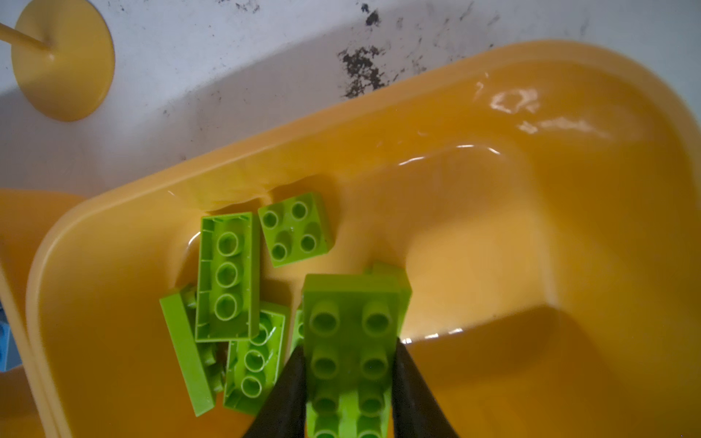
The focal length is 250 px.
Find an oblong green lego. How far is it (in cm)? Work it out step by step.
Location: (352, 322)
Edge pixels: (304, 354), (393, 356)
Apparent size = sqrt((393 - 304)**2 + (356 - 354)**2) = 89 px
True size ~ 2.9 cm
Distance from the camera = focal length * true size / apparent size = 250 * 2.9 / 89 = 8.1 cm
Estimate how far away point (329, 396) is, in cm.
8.0
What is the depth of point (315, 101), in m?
0.145
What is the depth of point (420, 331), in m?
0.146
